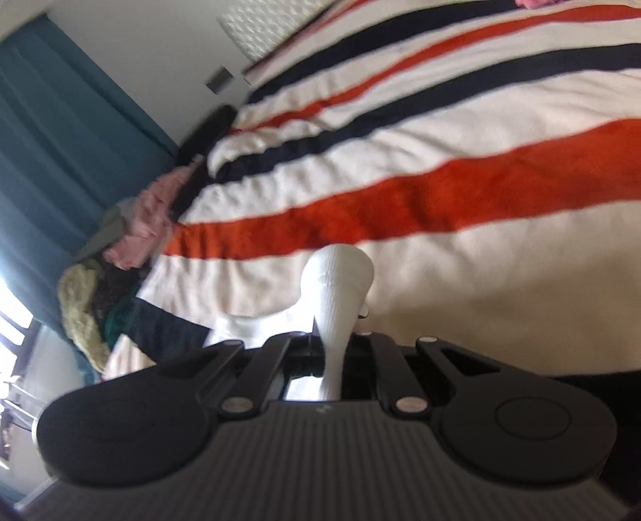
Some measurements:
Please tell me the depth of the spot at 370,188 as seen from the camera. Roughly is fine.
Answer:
12 inches
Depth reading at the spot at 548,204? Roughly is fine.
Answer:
7 inches
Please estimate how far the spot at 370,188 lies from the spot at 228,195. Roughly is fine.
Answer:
14 inches
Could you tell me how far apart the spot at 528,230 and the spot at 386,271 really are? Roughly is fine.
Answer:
5 inches
